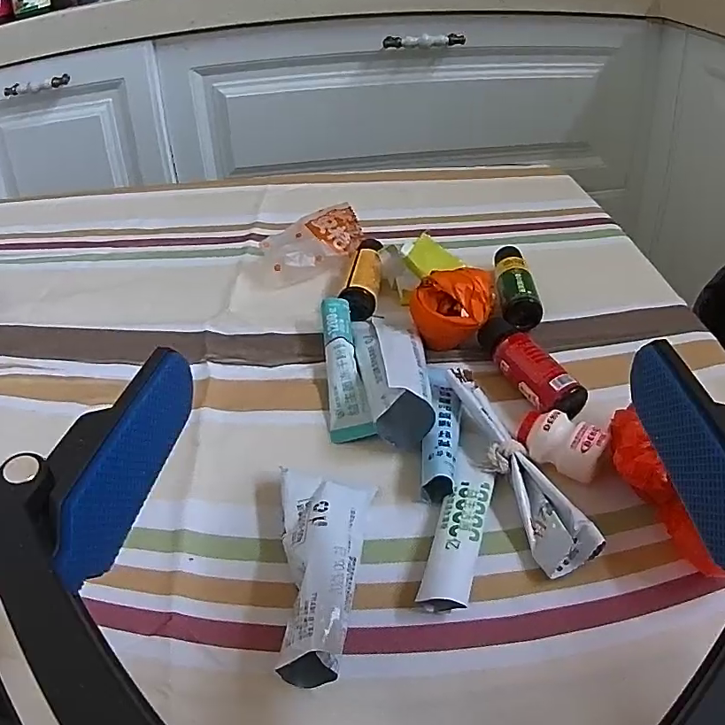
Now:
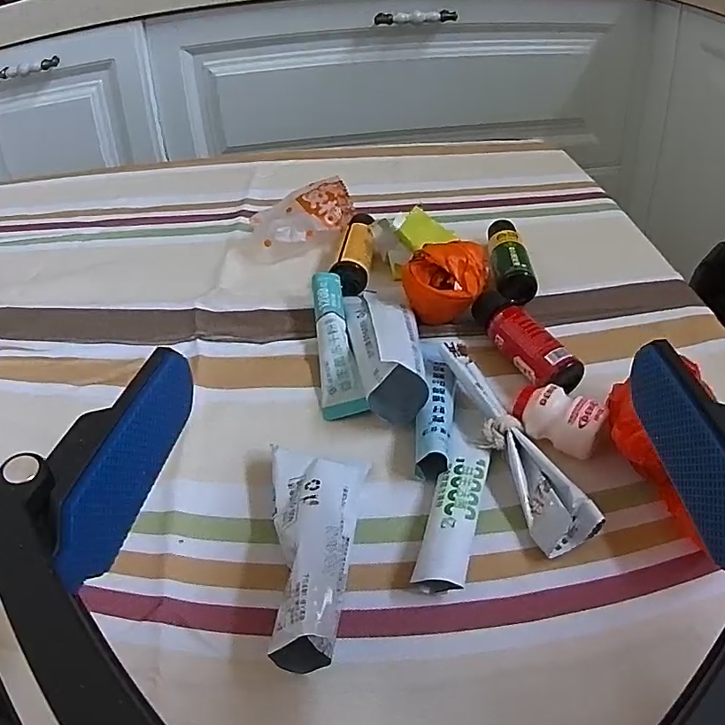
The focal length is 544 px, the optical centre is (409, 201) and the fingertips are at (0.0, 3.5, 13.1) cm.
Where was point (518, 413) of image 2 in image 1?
[522, 438]
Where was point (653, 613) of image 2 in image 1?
[651, 632]
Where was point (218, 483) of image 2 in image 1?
[228, 503]
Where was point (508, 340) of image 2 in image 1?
[513, 366]
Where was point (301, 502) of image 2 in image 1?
[309, 523]
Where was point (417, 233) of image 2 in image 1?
[424, 259]
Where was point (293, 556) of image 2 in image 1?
[301, 575]
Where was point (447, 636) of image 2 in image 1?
[451, 652]
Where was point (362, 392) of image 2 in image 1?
[369, 417]
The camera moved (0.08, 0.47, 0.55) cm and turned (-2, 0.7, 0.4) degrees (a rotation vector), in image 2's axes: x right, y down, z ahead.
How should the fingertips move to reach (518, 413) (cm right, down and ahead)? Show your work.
Same point in image 1: (522, 438)
Lens distortion: too large to triangulate
Depth by eye ≈ 22.0 cm
Right of the camera ≈ 4.7 cm
Down from the camera ≈ 9.2 cm
Offset = (right, down, depth) − fingertips = (4.7, 9.2, 22.0) − (0.0, 3.5, 13.1) = (4.7, 5.7, 8.9) cm
If I closed now, would that point be between the fingertips? no
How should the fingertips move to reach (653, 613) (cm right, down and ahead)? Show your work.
Same point in image 1: (651, 632)
Lens distortion: too large to triangulate
Depth by eye ≈ 14.0 cm
Right of the camera ≈ 8.9 cm
Down from the camera ≈ 15.0 cm
Offset = (right, down, depth) − fingertips = (8.9, 15.0, 14.0) − (0.0, 3.5, 13.1) = (8.9, 11.5, 0.9) cm
If I closed now, would that point be between the fingertips? no
